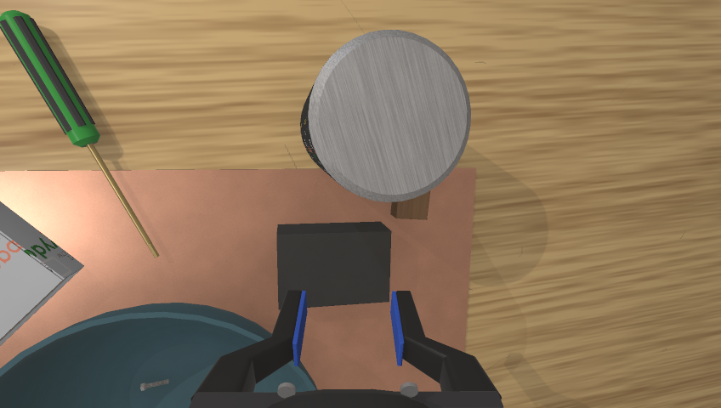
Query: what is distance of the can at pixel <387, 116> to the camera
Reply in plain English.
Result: Estimated at 0.158 meters.
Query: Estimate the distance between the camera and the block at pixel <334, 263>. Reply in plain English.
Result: It's about 0.247 meters away.
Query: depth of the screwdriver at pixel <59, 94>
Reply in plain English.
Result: Looks like 0.214 meters.
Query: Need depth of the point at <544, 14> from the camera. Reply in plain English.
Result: 0.280 meters.
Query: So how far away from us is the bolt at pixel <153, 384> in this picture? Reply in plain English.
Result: 0.262 meters from the camera.
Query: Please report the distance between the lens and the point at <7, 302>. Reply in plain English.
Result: Somewhere near 0.220 meters.
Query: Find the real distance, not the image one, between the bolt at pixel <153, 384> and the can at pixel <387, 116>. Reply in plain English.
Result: Just about 0.251 meters.
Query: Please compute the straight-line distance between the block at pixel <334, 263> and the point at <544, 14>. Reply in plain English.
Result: Roughly 0.244 meters in a straight line.
